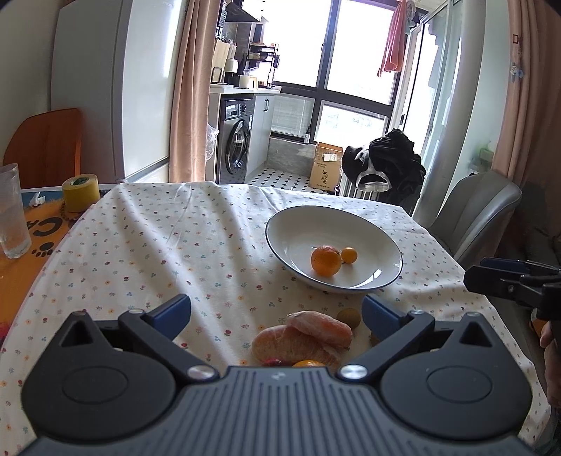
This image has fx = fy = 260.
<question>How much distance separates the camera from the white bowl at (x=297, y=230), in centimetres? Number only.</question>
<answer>41.3</answer>
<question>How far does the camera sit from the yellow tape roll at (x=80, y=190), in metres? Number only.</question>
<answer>0.377</answer>
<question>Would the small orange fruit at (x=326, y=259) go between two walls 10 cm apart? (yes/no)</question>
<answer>Yes.</answer>
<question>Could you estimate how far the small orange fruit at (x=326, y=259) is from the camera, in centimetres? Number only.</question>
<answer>33.4</answer>
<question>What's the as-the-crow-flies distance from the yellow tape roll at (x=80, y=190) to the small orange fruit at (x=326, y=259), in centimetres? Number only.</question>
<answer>44.3</answer>
